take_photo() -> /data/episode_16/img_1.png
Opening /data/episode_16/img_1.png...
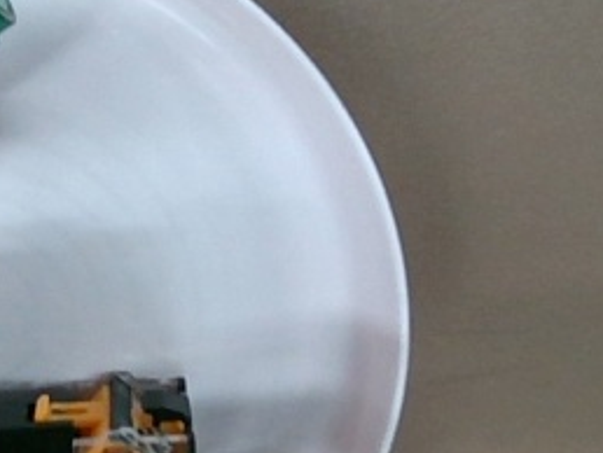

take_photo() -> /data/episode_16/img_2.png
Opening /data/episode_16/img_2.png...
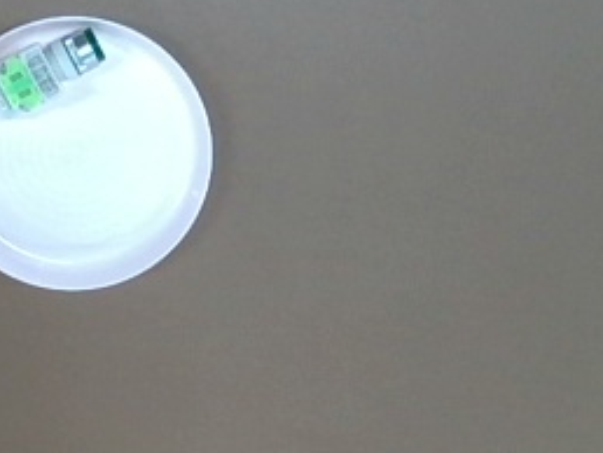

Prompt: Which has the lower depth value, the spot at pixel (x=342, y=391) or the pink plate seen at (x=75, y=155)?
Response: the pink plate seen at (x=75, y=155)

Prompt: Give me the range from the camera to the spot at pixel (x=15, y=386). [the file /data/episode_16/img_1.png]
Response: 0.202 m

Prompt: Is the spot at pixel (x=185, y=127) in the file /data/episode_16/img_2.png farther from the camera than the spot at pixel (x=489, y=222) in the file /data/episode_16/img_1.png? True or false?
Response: true

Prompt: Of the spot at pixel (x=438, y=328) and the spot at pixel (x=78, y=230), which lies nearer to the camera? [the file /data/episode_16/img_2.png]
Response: the spot at pixel (x=78, y=230)

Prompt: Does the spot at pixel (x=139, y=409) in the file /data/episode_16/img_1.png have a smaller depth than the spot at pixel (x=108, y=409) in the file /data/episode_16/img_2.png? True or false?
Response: true

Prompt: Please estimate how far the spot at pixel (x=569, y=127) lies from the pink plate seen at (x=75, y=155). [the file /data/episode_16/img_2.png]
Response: 0.350 m

